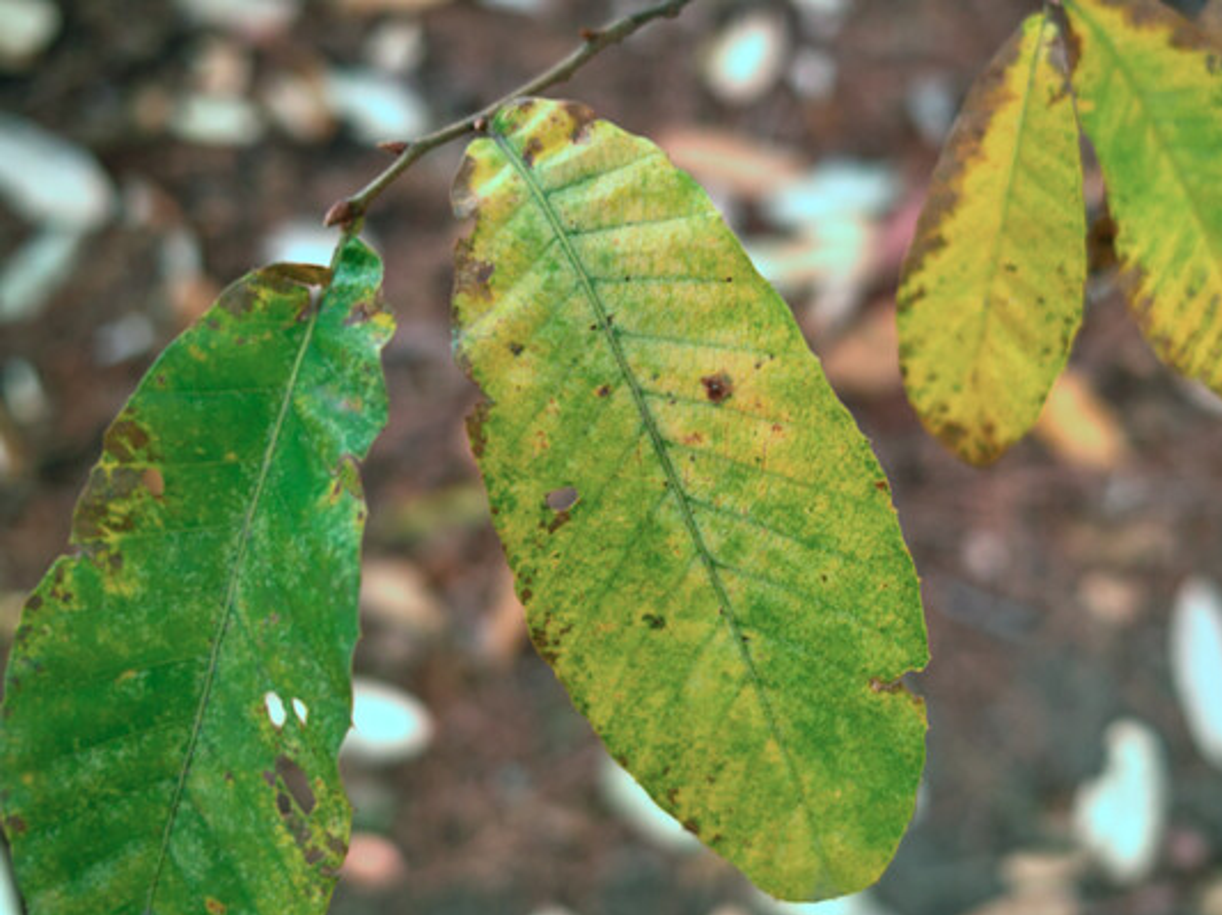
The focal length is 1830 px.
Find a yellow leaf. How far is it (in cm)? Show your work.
Position in the image: (996, 257)
Opposite edges: (968, 459), (1037, 14)
Apparent size = sqrt((1037 - 968)^2 + (459 - 14)^2) = 450 px
True size ≈ 7.3 cm
Depth = focal length * true size / apparent size = 1830 * 7.3 / 450 = 29.7 cm
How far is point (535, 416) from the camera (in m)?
0.271
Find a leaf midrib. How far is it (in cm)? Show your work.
Position in the image: (677, 489)
Opposite edges: (505, 138), (828, 881)
Apparent size = sqrt((828 - 505)^2 + (881 - 138)^2) = 810 px
True size ≈ 12.5 cm
Depth = focal length * true size / apparent size = 1830 * 12.5 / 810 = 28.2 cm
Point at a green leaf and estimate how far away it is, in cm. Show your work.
Position in the image: (688, 505)
Opposite edges: (517, 106), (847, 890)
Apparent size = sqrt((847 - 517)^2 + (890 - 106)^2) = 851 px
True size ≈ 12.6 cm
Depth = focal length * true size / apparent size = 1830 * 12.6 / 851 = 27.1 cm
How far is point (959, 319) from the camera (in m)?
0.300
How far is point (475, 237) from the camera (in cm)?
28.0
